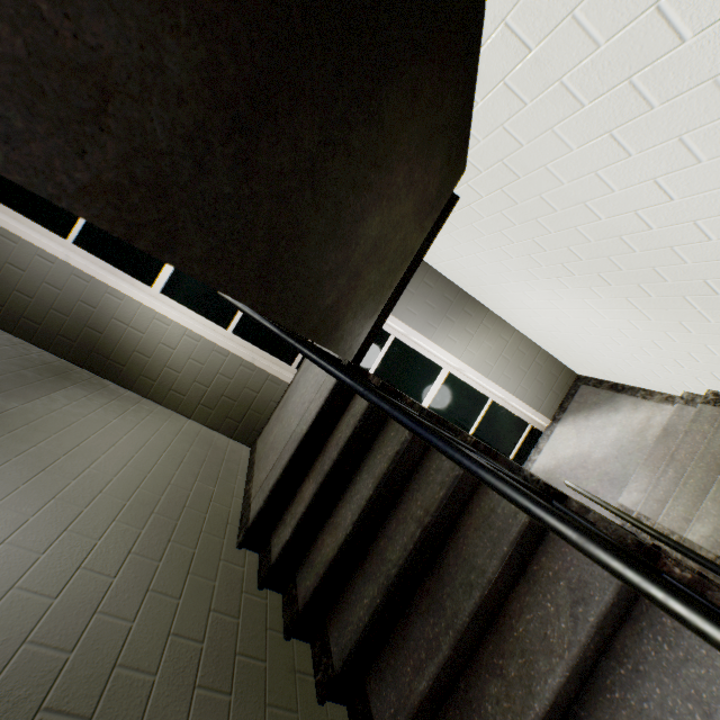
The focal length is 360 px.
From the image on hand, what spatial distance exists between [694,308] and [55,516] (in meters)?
4.08

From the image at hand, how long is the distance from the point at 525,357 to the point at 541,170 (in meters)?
3.33

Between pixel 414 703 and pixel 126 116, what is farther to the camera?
pixel 414 703

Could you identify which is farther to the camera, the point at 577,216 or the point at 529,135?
the point at 577,216

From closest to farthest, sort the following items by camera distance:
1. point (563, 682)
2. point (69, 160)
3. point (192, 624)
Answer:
1. point (69, 160)
2. point (563, 682)
3. point (192, 624)

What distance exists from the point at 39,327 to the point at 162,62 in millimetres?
4156

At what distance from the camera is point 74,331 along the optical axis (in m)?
3.65

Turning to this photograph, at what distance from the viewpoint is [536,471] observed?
16.3 feet

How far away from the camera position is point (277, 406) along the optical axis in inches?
162

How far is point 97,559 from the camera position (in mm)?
1812

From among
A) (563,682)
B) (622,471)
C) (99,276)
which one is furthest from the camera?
(622,471)

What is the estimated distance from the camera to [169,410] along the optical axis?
156 inches

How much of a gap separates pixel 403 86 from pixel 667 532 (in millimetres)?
3765

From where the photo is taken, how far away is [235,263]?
3.13 ft

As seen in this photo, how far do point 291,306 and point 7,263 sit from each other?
3835 millimetres

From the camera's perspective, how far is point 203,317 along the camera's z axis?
4066 mm

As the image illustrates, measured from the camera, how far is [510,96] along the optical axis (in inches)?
68.3

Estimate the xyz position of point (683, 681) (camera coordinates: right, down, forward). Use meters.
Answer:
(1.03, 1.02, 1.14)

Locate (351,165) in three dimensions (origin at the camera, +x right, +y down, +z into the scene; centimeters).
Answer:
(-3, -64, 119)

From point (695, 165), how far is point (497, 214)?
1.23 metres

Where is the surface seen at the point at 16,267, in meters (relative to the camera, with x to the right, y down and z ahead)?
(-3.31, -0.89, 3.46)

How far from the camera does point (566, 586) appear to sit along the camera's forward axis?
1409mm

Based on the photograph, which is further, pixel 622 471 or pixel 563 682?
pixel 622 471
